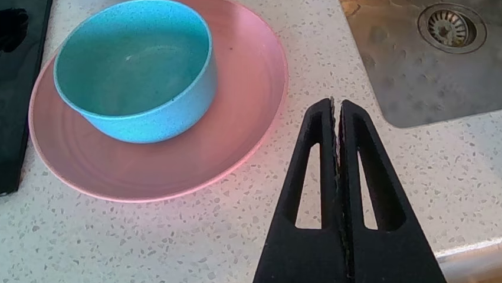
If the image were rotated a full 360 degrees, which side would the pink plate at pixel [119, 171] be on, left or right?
left
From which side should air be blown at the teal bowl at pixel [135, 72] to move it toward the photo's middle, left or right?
left
